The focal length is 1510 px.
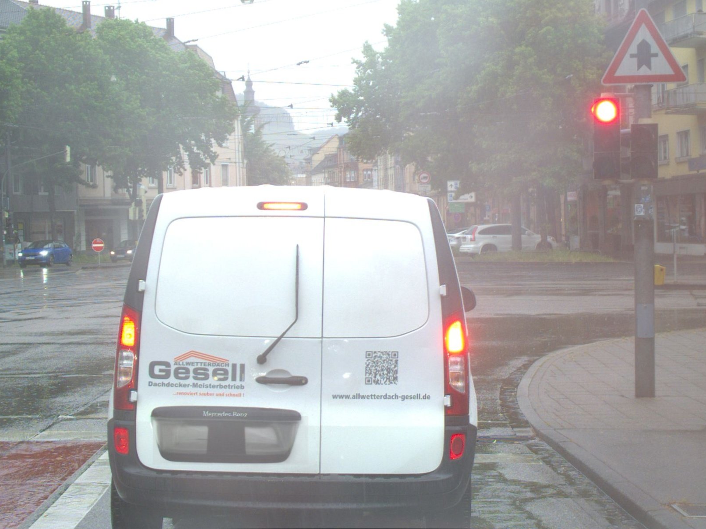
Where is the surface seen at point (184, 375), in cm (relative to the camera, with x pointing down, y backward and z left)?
(51, -691, 77)

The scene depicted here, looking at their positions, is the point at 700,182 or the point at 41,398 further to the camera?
the point at 700,182

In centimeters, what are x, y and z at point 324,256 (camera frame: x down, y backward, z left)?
(-3, -688, 13)

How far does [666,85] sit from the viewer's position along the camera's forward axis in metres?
14.7

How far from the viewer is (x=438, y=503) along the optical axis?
680 centimetres

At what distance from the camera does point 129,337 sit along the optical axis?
6.94 meters

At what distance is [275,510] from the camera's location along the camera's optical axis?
22.2ft

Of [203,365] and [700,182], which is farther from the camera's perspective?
[700,182]

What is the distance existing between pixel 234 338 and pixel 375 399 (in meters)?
0.70

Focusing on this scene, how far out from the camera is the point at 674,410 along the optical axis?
14.0 metres

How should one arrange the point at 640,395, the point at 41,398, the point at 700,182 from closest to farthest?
1. the point at 41,398
2. the point at 700,182
3. the point at 640,395

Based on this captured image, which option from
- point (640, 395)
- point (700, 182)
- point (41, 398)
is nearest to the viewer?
point (41, 398)

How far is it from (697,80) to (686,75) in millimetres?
116

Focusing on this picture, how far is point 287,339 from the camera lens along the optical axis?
6838 mm

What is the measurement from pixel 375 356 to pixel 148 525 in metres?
1.27

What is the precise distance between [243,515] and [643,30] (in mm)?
9094

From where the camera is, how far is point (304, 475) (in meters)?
6.83

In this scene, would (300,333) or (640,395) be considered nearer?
(300,333)

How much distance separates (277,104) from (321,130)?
0.23 m

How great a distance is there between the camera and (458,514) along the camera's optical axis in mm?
6778

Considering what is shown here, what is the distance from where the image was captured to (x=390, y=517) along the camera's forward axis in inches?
269

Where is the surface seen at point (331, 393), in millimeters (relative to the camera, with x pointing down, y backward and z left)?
(579, -6826, 98)

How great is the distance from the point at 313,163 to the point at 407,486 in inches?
59.5
